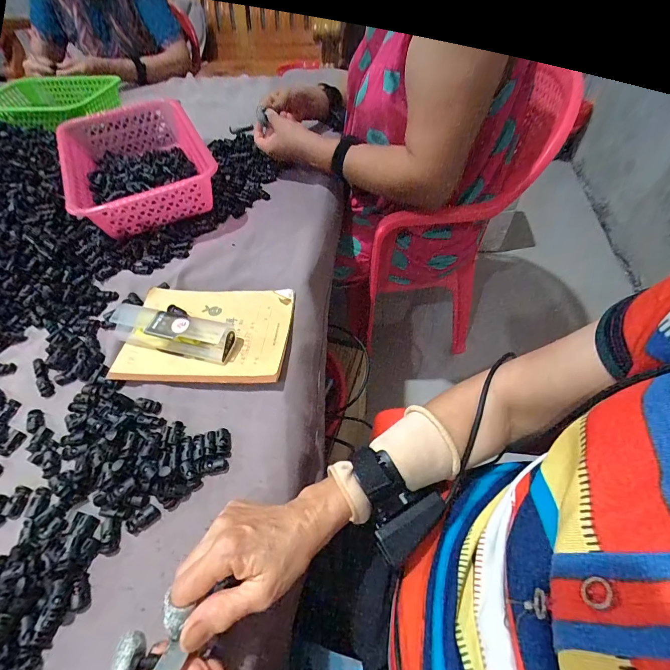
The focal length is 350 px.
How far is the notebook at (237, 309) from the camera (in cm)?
44.8
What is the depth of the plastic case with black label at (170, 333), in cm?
43.5
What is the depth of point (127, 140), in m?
0.569
